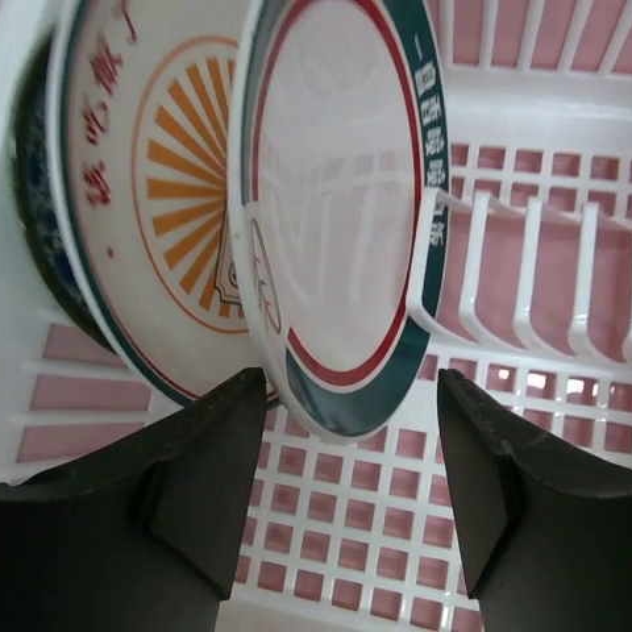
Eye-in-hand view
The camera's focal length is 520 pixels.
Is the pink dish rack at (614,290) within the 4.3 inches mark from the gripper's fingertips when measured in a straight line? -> no
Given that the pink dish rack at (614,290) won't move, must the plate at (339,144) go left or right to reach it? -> right
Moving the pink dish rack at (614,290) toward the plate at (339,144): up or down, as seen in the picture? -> up
